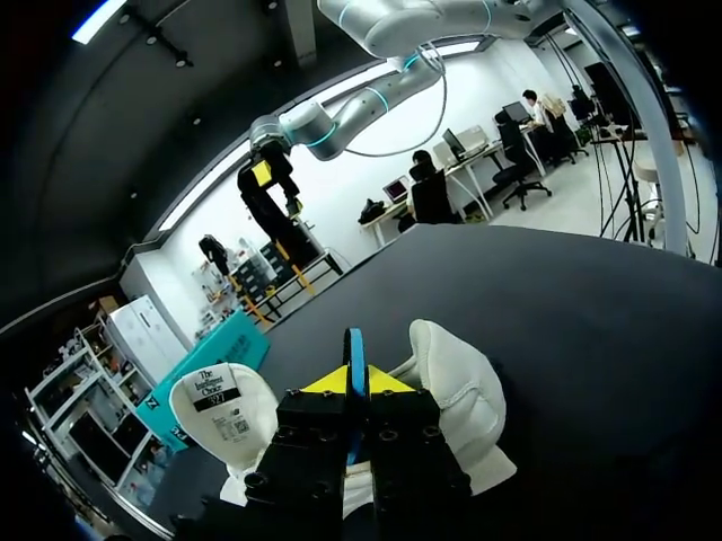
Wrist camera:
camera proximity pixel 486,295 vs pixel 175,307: pixel 486,295
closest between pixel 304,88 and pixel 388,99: pixel 388,99
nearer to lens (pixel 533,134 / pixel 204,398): pixel 204,398
